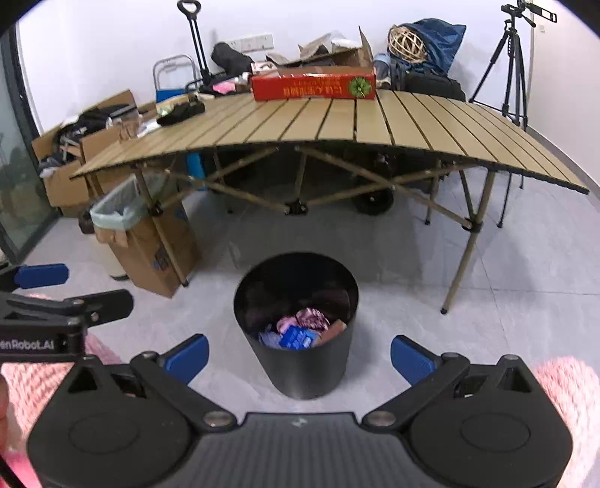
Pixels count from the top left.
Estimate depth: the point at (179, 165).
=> 121.9 cm.
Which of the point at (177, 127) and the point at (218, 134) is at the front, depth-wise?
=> The point at (218, 134).
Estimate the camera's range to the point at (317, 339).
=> 58.9 cm.
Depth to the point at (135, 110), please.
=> 61.5 cm.
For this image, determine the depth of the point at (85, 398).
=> 5.1 cm.
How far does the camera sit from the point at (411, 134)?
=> 41.0 cm.
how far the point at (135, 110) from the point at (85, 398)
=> 87.3 cm.
